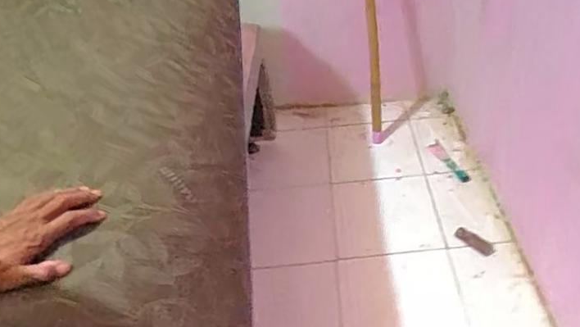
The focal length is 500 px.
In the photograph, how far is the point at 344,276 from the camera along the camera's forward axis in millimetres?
1342

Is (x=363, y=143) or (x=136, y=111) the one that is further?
(x=363, y=143)

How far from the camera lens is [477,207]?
144.0 cm

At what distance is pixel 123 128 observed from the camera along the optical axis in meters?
0.777

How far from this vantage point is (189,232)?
681 mm

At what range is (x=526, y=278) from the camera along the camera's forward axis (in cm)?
122.7

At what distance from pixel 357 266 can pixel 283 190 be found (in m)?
0.417

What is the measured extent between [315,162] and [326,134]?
14.5 cm

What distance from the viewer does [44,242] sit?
61.3cm

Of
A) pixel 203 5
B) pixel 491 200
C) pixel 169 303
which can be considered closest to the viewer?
pixel 169 303

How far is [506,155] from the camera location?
1889 mm

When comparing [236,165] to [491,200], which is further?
[491,200]

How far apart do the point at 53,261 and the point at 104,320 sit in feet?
0.295

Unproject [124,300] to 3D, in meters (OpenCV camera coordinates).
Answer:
(-0.180, 0.151, 0.593)

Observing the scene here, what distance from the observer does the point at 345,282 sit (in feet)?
4.367

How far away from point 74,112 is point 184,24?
314 mm

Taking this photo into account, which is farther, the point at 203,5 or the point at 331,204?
the point at 331,204

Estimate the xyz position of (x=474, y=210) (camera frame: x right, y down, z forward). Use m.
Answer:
(0.546, 0.139, 1.436)

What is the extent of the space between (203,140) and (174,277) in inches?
9.53

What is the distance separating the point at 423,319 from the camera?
3.960 feet

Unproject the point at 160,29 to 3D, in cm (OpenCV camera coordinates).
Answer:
(-24.8, -26.1, 101.4)

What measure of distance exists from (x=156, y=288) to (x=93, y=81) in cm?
41.4

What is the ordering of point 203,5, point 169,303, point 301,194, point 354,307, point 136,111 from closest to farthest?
point 169,303 < point 136,111 < point 203,5 < point 354,307 < point 301,194
